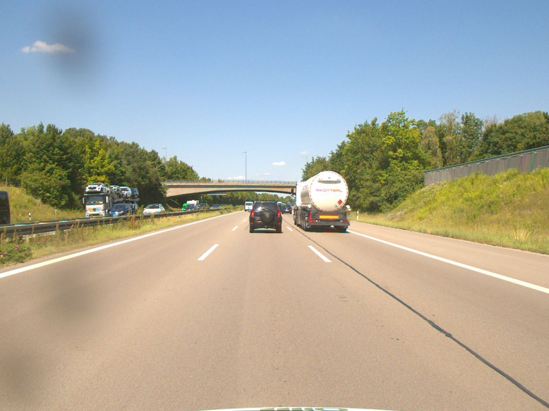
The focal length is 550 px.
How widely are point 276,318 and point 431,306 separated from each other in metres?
2.62

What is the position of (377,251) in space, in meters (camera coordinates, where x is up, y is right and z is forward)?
(-1.50, 3.51, 18.92)

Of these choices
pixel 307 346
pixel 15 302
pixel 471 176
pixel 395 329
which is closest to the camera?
pixel 307 346

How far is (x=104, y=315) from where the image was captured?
24.5 ft

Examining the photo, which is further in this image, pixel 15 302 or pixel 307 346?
pixel 15 302

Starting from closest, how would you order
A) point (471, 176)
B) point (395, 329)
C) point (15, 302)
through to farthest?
1. point (395, 329)
2. point (15, 302)
3. point (471, 176)

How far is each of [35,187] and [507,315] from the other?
78.6m

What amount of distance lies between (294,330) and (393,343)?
3.97ft

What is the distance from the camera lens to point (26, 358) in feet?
17.8

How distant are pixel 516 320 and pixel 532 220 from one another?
24377mm

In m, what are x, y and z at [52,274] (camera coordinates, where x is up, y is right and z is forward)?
(-1.39, -4.69, 11.73)

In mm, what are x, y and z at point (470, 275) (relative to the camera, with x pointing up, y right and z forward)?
(-1516, 4429, 12492)

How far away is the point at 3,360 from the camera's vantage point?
5.34 m

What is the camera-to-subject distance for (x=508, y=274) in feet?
42.0

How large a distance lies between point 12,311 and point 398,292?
6303 millimetres

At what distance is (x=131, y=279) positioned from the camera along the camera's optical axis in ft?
36.4

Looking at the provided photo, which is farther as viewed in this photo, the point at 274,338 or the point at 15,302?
the point at 15,302

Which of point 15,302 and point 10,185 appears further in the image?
point 10,185

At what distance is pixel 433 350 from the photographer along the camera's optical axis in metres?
5.89

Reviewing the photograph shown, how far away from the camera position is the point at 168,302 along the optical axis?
8.52 metres

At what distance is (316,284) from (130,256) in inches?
275

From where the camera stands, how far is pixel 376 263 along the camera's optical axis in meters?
15.0

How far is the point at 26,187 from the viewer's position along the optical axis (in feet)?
257
